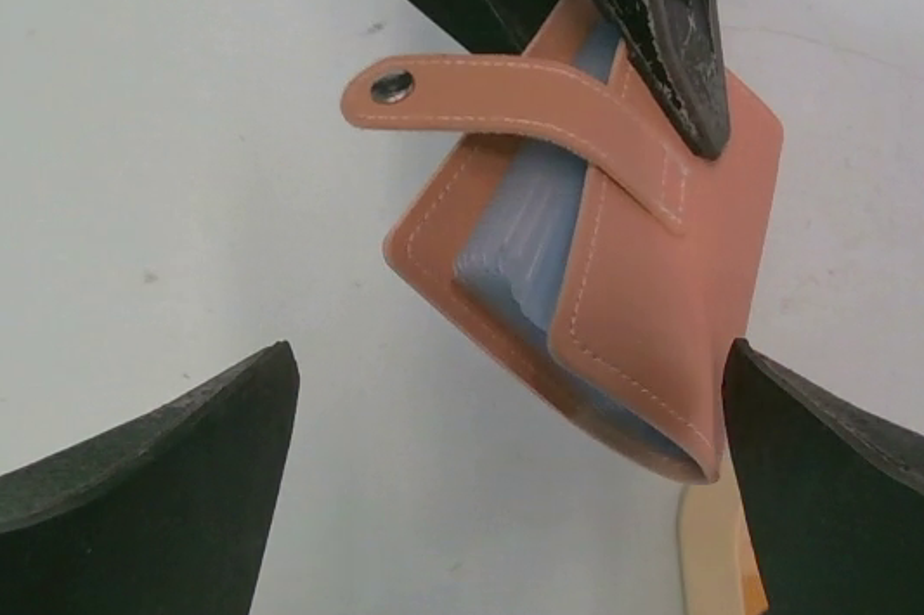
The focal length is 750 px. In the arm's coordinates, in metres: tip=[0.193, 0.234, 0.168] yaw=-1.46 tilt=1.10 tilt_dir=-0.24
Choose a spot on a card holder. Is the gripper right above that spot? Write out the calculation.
Card holder: at (649, 319)
Spot straight below the gripper: (507, 362)
Error right in the picture ≈ 0.019 m
Error up in the picture ≈ 0.008 m
Picture right, in the arm's axes = (cos(yaw), sin(yaw)) = (cos(-1.46), sin(-1.46)) = (0.111, -0.994)
Picture up, in the arm's axes = (-sin(yaw), cos(yaw)) = (0.994, 0.111)
Move = error right × picture right + error up × picture up = 0.019 × (0.111, -0.994) + 0.008 × (0.994, 0.111) = (0.010, -0.018) m
Goal = tip + move = (0.193, 0.234) + (0.010, -0.018) = (0.203, 0.216) m
Distance to move = √(0.010² + (-0.018)²) = 0.021 m
Lined up (within 0.02 m)? 0.021 ≥ 0.02, so no
